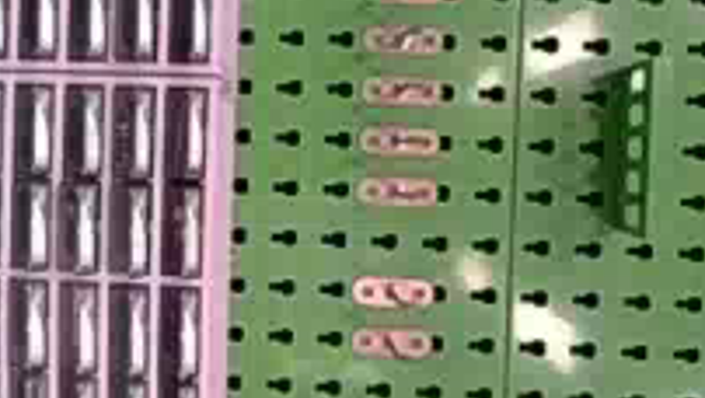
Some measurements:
From the lens, the surface at (403, 120) is about 75.6 centimetres away.
From the lens, the surface at (193, 85) is about 59.4 centimetres away.
From the lens, the surface at (169, 368) is about 60.3 centimetres away.
From the lens, the surface at (29, 239) is about 59.0 centimetres away.
From the lens, the surface at (549, 295) is about 77.5 centimetres away.
From the lens, the surface at (256, 54) is about 74.7 centimetres away.
The estimated depth of the surface at (633, 82) from the camera is 73.2 centimetres.
The distance of the surface at (169, 368) from the surface at (29, 239) is about 15.5 centimetres.
